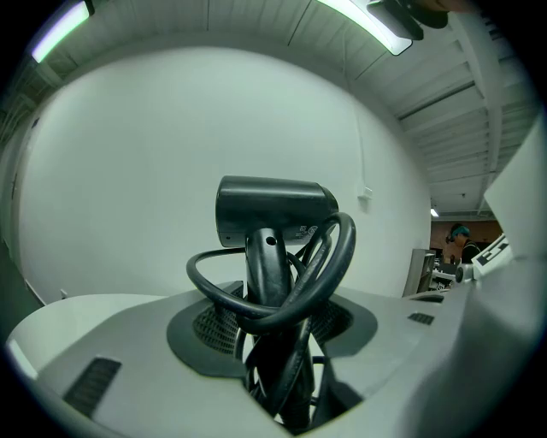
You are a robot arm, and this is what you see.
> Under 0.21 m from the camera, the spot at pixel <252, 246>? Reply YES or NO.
YES
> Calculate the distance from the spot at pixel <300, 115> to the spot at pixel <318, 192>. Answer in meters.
roughly 0.642 m
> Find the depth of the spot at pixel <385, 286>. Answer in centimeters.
The spot at pixel <385, 286> sits about 76.6 cm away.
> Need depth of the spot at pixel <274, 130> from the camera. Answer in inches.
Close to 19.5 in.
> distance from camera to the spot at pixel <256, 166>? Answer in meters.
The camera is 0.474 m from the spot at pixel <256, 166>.
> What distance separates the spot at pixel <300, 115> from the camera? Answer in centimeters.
53.6 cm from the camera.
